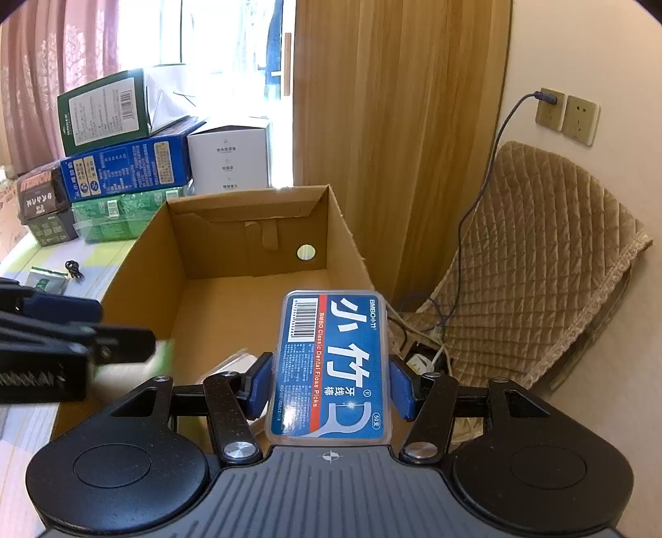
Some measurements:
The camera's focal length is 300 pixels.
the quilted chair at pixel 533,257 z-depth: 19.5 inches
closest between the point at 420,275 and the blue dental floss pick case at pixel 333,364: The blue dental floss pick case at pixel 333,364
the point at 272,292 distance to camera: 16.1 inches
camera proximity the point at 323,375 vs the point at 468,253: The point at 323,375
